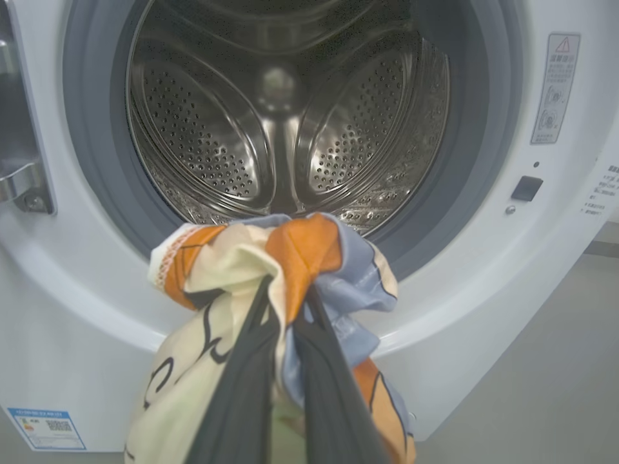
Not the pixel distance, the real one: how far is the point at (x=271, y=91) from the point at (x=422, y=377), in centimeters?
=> Straight-line distance, the point at (x=271, y=91) to the point at (x=422, y=377): 45.3 cm.
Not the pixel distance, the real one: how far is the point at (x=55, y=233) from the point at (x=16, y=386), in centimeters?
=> Straight-line distance, the point at (x=55, y=233) to the point at (x=16, y=386): 20.3 cm.
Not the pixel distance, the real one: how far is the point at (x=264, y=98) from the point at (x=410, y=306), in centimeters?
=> Straight-line distance, the point at (x=264, y=98) to the point at (x=410, y=306): 37.1 cm.
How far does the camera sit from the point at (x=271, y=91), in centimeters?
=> The estimated depth of the point at (x=271, y=91) from the camera is 49.1 cm.
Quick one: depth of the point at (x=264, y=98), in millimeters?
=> From the viewpoint of this photo, the point at (x=264, y=98) is 496 mm away.
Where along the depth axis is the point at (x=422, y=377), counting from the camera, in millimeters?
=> Relative to the camera, the point at (x=422, y=377) sits at a depth of 399 mm.
